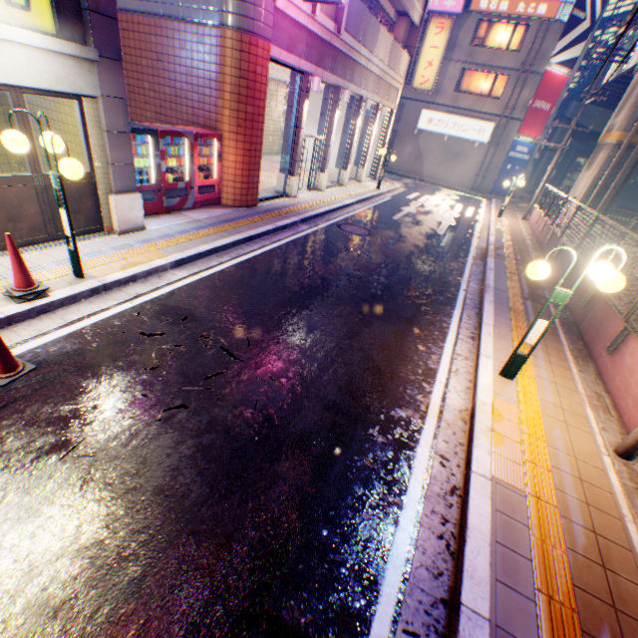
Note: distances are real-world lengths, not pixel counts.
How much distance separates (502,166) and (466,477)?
1243 inches

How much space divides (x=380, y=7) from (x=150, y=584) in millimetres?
23198

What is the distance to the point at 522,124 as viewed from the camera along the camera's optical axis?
25.9 m

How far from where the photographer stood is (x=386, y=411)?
14.8 feet

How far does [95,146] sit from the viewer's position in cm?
621

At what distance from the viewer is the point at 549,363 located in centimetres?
606

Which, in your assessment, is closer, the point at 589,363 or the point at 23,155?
the point at 589,363

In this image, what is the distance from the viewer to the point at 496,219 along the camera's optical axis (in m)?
18.5

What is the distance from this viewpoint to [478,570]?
2.83 meters

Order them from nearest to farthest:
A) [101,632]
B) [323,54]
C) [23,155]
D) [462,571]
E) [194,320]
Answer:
[101,632] → [462,571] → [194,320] → [23,155] → [323,54]

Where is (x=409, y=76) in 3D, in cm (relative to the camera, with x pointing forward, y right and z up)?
(1927, 545, 1466)

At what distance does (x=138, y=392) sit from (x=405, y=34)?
78.7 feet

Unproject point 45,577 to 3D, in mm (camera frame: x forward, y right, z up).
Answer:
(2424, -2079, -1966)

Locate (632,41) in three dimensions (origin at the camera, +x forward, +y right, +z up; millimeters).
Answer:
(22281, 21898, 19392)

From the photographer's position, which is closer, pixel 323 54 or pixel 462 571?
pixel 462 571

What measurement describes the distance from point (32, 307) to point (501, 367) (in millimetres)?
7341

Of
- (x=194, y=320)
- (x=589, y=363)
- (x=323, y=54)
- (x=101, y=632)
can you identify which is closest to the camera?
(x=101, y=632)

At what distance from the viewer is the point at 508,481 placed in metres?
3.66

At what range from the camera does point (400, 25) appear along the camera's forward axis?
18.6 meters

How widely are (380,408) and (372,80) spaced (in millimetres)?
17439

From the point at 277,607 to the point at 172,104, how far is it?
12277 mm

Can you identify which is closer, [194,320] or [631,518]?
[631,518]

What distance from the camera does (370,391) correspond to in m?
4.80
